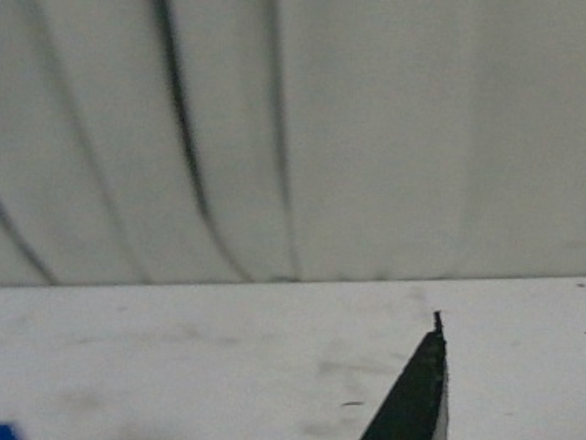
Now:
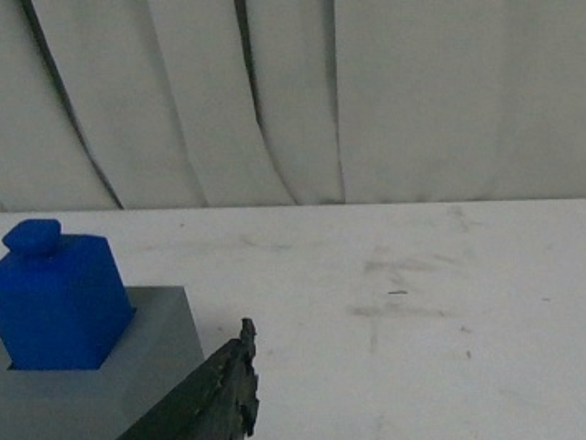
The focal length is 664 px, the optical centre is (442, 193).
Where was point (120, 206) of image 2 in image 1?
[53, 283]
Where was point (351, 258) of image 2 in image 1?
[303, 355]
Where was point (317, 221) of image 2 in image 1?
[269, 304]
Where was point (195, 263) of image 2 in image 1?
[134, 360]
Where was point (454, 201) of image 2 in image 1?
[415, 280]
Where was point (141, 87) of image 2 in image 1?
[69, 174]
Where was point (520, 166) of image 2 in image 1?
[486, 250]
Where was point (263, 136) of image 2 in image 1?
[207, 222]
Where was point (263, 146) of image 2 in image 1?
[208, 232]
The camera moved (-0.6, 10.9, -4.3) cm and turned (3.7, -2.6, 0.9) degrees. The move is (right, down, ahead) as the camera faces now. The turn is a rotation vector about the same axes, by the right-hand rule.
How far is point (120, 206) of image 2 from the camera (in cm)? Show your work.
Match in image 1: (53, 283)
Lens distortion: small
With the camera's turn undone = (53, 283) rotated by (-3.7, 2.6, -0.9) degrees = (90, 330)
Shift in y = 330 - 206 = 124 px
Pixels from centre = 330 - 193 = 137 px
Depth = (focal length × move down - pixels from centre × move ahead) / shift = (664 × 10.9 - 137 × (-4.3)) / 124 = (7237.6 - (-589.1)) / 124 = 7826.7 / 124 = 63.1 cm
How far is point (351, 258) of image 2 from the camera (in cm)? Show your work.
Match in image 1: (303, 355)
Lens distortion: small
With the camera's turn undone = (303, 355) rotated by (-3.7, 2.6, -0.9) degrees = (335, 402)
Shift in y = 402 - 258 = 144 px
Pixels from centre = 402 - 193 = 209 px
Depth = (focal length × move down - pixels from centre × move ahead) / shift = (664 × 10.9 - 209 × (-4.3)) / 144 = (7237.6 - (-898.7)) / 144 = 8136.3 / 144 = 56.5 cm
